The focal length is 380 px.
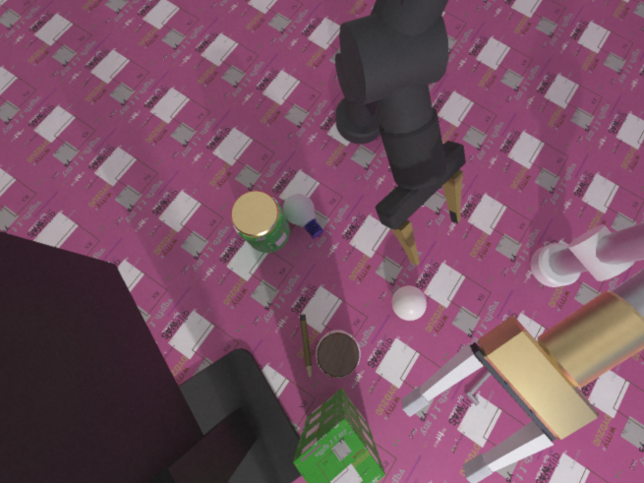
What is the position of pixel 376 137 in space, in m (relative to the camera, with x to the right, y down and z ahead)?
(0.104, -0.201, 0.712)

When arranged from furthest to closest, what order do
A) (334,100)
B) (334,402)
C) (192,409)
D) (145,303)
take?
(334,100) > (145,303) > (192,409) > (334,402)

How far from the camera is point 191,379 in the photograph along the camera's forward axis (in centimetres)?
63.2

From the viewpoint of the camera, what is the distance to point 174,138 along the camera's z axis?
738 millimetres

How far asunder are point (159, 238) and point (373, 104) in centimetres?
44.6

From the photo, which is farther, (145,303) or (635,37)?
(635,37)

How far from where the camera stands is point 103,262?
0.540 meters

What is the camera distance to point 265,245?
620 millimetres

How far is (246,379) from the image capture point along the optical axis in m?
0.629

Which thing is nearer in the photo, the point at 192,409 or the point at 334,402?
the point at 334,402

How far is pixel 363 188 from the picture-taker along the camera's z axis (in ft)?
2.307

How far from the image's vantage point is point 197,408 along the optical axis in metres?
0.622

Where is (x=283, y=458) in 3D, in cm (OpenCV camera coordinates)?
(-5.8, 33.6, 60.2)

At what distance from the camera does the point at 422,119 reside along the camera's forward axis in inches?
14.51

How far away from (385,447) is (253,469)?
0.687 feet

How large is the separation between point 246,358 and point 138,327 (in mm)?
184

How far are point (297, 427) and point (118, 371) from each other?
0.310 m

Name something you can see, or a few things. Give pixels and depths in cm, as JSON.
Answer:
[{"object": "ball", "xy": [409, 303], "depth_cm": 60.0}, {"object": "hex key", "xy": [476, 388], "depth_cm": 61.5}, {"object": "jar", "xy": [337, 353], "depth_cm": 51.8}]
